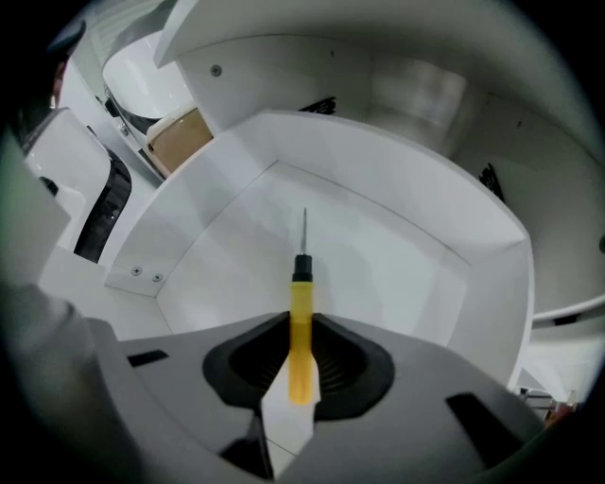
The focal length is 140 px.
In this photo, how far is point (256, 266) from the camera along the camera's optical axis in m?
0.146

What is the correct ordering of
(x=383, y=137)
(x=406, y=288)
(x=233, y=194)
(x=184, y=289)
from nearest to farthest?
(x=383, y=137)
(x=406, y=288)
(x=184, y=289)
(x=233, y=194)

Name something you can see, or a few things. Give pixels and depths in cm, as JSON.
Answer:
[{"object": "screwdriver", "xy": [301, 313], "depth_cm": 10.0}]

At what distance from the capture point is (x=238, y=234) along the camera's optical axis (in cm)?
16.3

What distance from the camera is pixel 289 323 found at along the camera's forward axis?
98 mm

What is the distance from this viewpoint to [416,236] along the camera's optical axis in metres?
0.137

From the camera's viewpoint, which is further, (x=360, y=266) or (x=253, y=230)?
(x=253, y=230)

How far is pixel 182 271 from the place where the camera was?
0.153 m

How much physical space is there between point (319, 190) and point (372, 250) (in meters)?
0.097

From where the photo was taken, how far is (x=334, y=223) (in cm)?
15.5

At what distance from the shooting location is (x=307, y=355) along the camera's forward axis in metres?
0.092

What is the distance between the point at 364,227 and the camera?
149 mm

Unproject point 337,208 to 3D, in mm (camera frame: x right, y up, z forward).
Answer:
(39, 40, 162)

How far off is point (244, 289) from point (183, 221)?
0.115m

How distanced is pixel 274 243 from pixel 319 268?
5.6 cm

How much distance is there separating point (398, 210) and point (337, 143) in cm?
10.0

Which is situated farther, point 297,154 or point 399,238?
point 297,154

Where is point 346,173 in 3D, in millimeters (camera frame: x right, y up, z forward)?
(50, 81, 153)
